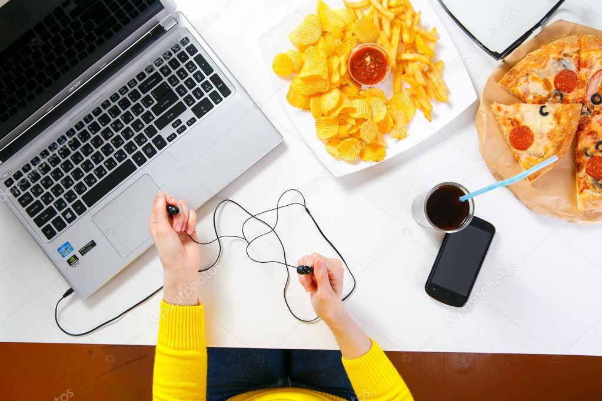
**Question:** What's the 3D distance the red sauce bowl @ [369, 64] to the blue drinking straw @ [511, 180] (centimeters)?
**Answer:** About 24.8 cm apart.

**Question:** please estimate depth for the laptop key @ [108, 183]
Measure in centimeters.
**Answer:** Roughly 72.1 cm.

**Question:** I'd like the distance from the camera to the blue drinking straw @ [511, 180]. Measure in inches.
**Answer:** Close to 26.8 in.

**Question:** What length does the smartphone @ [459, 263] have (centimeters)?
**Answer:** Best guess, 13.3 cm.

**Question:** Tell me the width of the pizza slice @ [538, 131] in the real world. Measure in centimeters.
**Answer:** It's about 11.0 cm across.

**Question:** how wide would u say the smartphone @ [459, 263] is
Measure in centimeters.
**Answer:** It's about 6.4 cm across.

